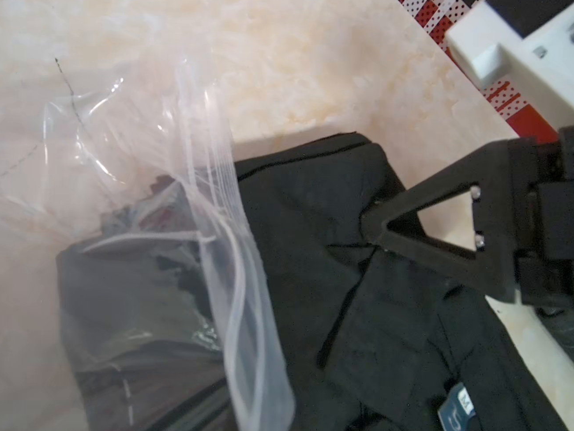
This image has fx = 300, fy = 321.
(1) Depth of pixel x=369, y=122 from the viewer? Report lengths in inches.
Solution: ~10.5 inches
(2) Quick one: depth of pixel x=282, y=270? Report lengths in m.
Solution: ~0.164 meters
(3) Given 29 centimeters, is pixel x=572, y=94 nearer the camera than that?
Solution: yes
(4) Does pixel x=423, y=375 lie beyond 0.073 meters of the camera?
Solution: yes
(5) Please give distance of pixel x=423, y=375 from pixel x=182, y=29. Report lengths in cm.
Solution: ~28.6 centimeters
